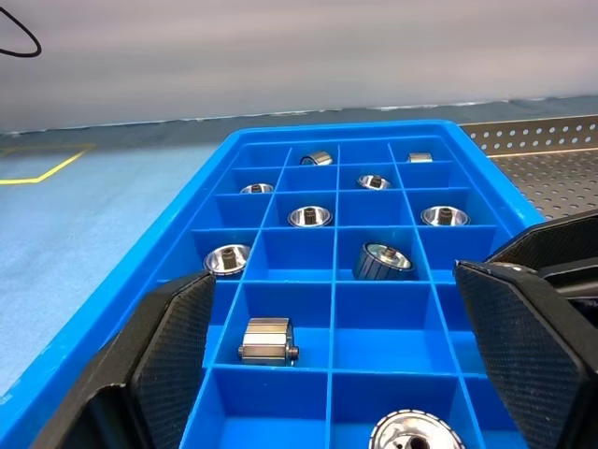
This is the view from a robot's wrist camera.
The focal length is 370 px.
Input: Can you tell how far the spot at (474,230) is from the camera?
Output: 230 mm
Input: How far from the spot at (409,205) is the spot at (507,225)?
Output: 77 mm
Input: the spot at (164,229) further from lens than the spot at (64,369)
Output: Yes
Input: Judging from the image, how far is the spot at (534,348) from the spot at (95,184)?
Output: 493 mm
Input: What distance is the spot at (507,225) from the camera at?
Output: 216 mm
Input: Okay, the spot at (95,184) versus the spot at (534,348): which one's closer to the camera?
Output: The spot at (534,348)
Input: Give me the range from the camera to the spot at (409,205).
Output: 281 mm
